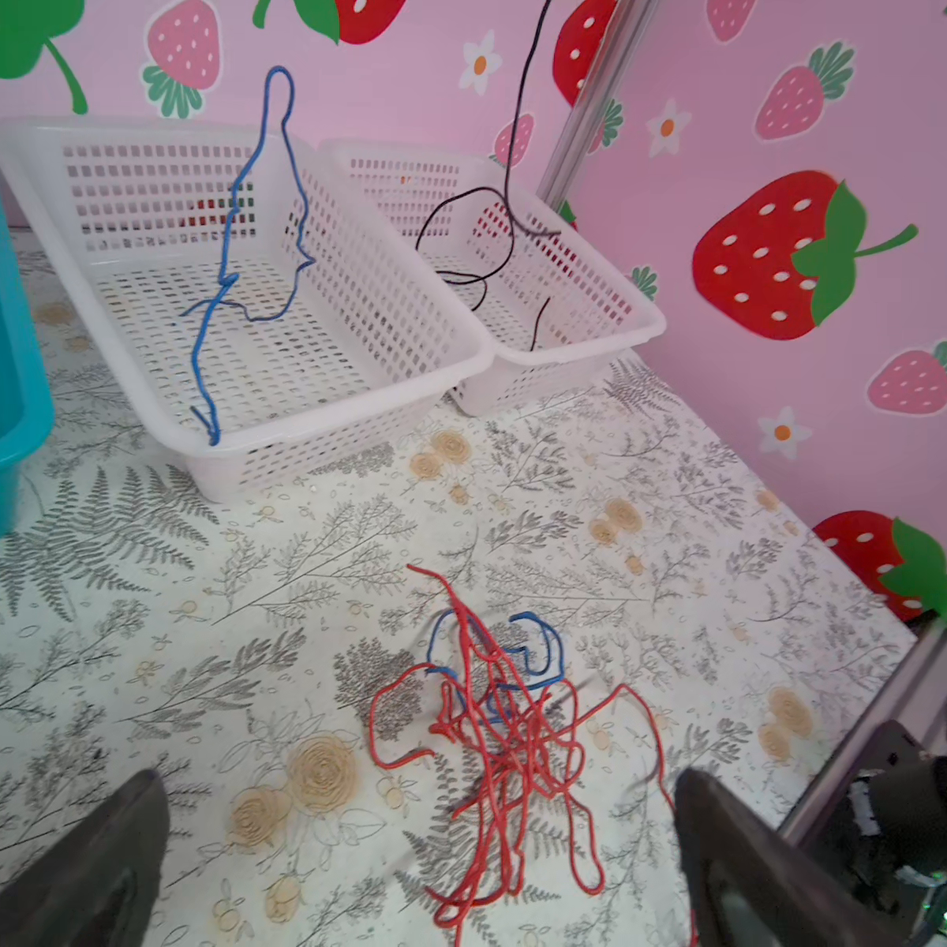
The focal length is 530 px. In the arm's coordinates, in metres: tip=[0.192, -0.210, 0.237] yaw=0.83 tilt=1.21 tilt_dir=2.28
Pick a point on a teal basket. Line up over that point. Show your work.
Teal basket: pixel (18, 328)
Going straight down, the gripper lands at: (280, 932)
Offset right in the picture ≈ -0.191 m
Offset up in the picture ≈ 0.234 m
Picture right, in the arm's axes = (cos(yaw), sin(yaw)) = (cos(0.83), sin(0.83)) = (0.675, 0.738)
Picture up, in the arm's axes = (-sin(yaw), cos(yaw)) = (-0.738, 0.675)
Move = offset right * picture right + offset up * picture up = -0.191 * (0.675, 0.738) + 0.234 * (-0.738, 0.675) = (-0.302, 0.017) m
New position = tip + move = (0.192, -0.210) + (-0.302, 0.017) = (-0.110, -0.193) m
Distance to move = sqrt((-0.302)^2 + 0.017^2) = 0.302 m
Lined up before the move (within 0.02 m)? 0.302 >= 0.02, so no
